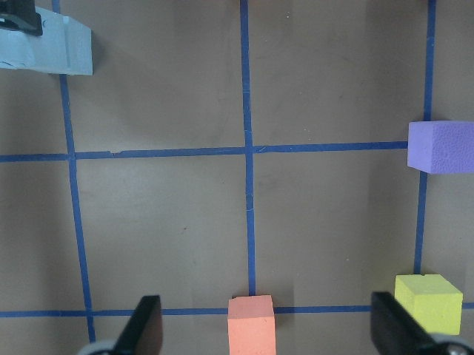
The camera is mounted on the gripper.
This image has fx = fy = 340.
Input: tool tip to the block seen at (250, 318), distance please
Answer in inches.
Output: Around 12.2 inches
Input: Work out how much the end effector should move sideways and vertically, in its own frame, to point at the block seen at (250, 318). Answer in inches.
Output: Right by 0.1 inches and down by 6.1 inches
